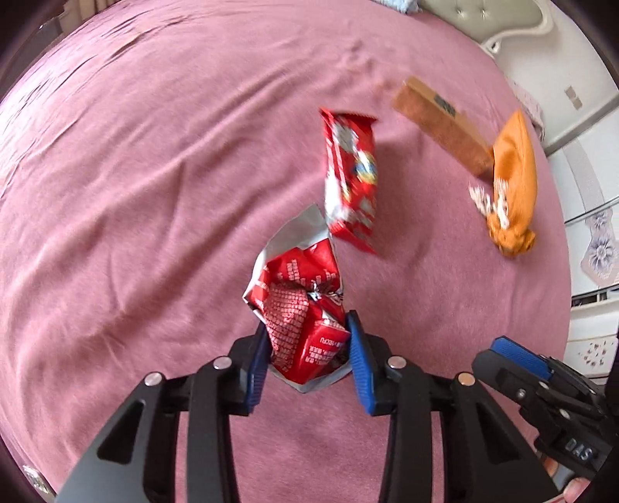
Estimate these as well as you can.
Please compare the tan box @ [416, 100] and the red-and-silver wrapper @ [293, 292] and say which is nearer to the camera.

Between the tan box @ [416, 100] and the red-and-silver wrapper @ [293, 292], the lens is nearest to the red-and-silver wrapper.

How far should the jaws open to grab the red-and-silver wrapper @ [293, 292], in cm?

Edge to edge, the red-and-silver wrapper @ [293, 292] spans 4.3 cm.

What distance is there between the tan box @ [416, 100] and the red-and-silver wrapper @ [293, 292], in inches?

The red-and-silver wrapper @ [293, 292] lies at a distance from the tan box @ [416, 100] of about 8.8 in.

